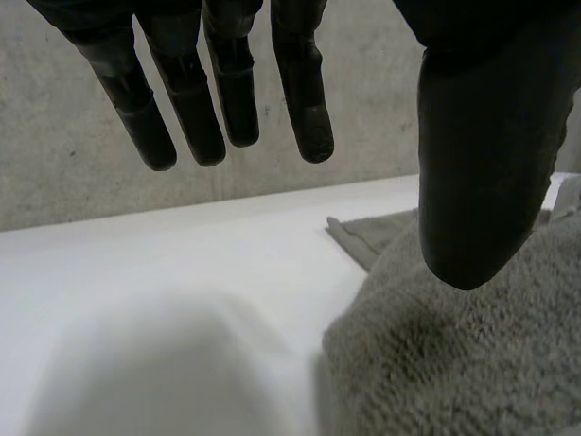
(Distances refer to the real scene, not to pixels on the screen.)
What's the as-the-crow-flies distance from pixel (x=325, y=183) to pixel (x=400, y=112)?
Answer: Best guess: 23.2 cm.
What's the as-the-crow-flies distance from pixel (x=210, y=304) to pixel (x=106, y=97)?
Answer: Best guess: 37.8 cm.
What's the as-the-crow-flies distance from pixel (x=253, y=424) to pixel (x=47, y=214)?
Answer: Best guess: 46.9 cm.
Along the optical axis, what's the offset from pixel (x=210, y=304) to pixel (x=106, y=97)?
Answer: 19.8 cm more distance.
distance from camera to pixel (x=325, y=183)?
Answer: Pixel (x=325, y=183) sits about 73.1 cm away.
